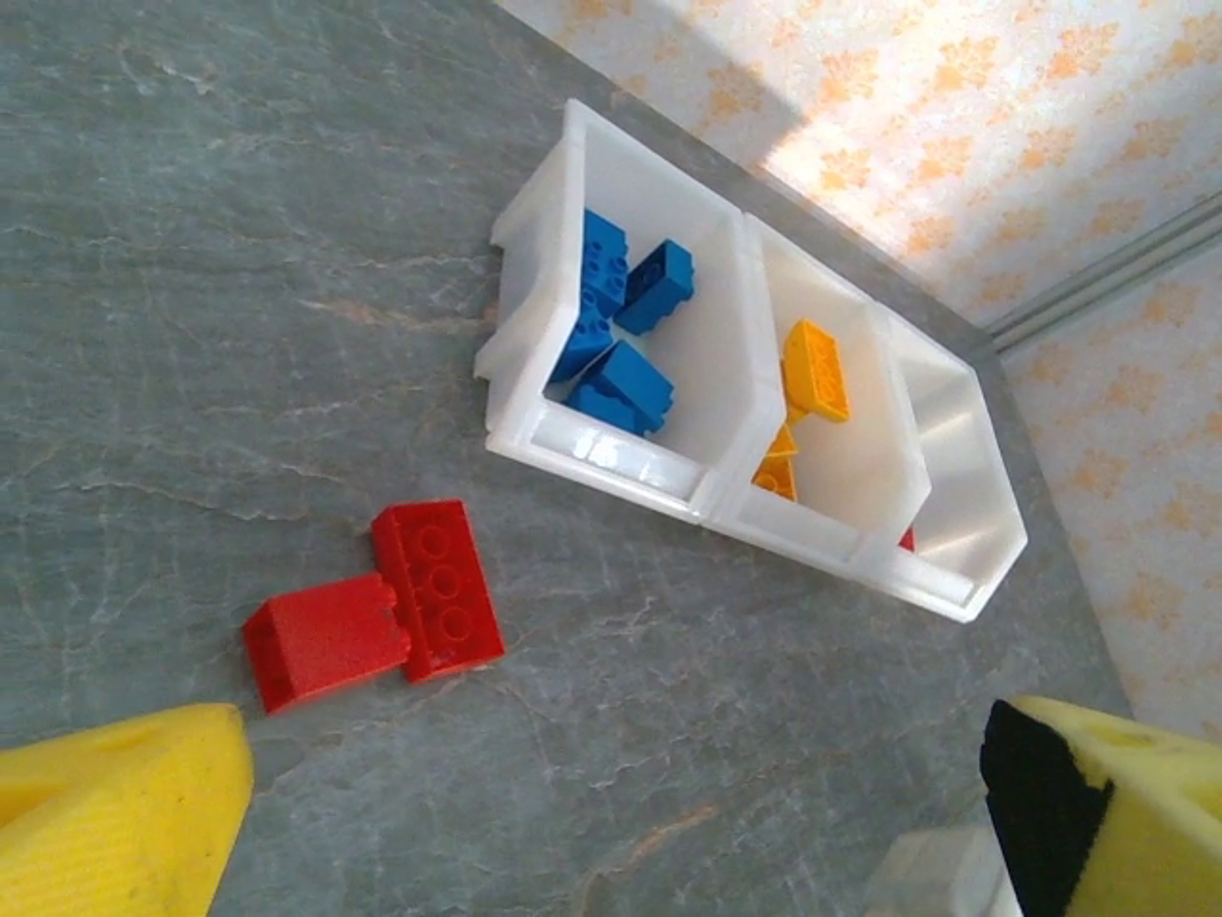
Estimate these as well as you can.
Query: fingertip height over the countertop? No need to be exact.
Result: I'd estimate 19 centimeters.
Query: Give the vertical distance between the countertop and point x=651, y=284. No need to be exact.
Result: It's 4 centimeters up.
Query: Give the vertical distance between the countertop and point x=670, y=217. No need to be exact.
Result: It's 6 centimeters up.
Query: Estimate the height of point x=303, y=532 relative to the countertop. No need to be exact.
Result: Its height is 0 centimeters.
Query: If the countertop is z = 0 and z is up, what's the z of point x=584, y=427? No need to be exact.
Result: It's 4 centimeters up.
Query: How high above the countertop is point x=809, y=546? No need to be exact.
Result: Its height is 4 centimeters.
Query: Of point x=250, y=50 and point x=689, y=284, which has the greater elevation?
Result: Point x=689, y=284 is higher.
